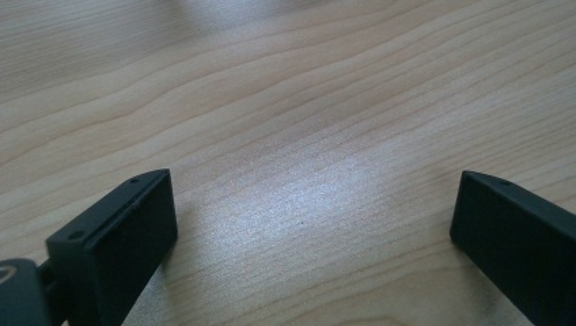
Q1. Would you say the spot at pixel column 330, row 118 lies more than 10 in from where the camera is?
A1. nope

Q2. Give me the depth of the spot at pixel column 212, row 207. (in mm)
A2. 104 mm

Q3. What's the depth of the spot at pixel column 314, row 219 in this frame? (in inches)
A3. 4.0 in

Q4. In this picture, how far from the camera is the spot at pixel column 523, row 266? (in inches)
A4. 2.6 in

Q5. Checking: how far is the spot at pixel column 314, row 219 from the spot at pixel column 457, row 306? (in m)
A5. 0.051 m

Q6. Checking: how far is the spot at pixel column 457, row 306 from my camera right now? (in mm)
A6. 89 mm

